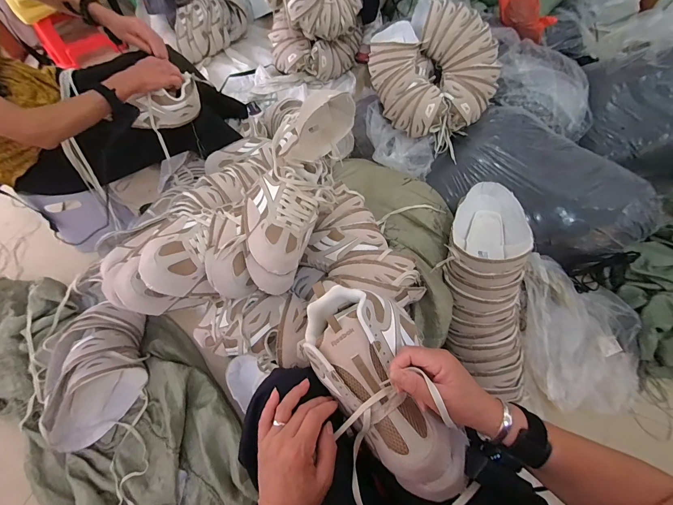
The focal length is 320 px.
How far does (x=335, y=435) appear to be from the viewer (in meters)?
0.38

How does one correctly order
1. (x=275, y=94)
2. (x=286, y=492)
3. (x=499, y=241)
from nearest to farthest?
(x=286, y=492) → (x=499, y=241) → (x=275, y=94)

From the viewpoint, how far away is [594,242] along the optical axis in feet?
2.79

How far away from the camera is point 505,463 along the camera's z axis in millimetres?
356

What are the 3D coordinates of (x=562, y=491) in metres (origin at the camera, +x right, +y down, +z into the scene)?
(0.244, 0.259, 0.344)

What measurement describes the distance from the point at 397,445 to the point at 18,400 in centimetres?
90.7

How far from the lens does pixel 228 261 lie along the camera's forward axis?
21.26 inches

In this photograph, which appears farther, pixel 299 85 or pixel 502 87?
pixel 299 85

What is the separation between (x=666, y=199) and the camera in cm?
104.9

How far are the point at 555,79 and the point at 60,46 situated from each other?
74.05 inches

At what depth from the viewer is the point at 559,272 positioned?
855mm

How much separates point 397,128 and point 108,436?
3.726ft

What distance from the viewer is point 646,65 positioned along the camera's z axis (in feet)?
3.40

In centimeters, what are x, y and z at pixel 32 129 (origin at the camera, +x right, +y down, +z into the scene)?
(-56.3, -22.8, 58.9)

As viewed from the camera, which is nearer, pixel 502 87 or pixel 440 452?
pixel 440 452

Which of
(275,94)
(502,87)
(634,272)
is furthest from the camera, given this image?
(275,94)

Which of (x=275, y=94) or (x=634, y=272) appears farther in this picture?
(x=275, y=94)

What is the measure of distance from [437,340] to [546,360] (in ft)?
1.02

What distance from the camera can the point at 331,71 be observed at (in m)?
1.27

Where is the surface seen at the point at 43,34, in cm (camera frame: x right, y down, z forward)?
(-116.5, -86.5, 126.5)

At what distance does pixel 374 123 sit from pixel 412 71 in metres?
0.18

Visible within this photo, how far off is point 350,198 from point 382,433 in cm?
47.1

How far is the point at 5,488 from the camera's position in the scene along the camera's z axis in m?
0.81
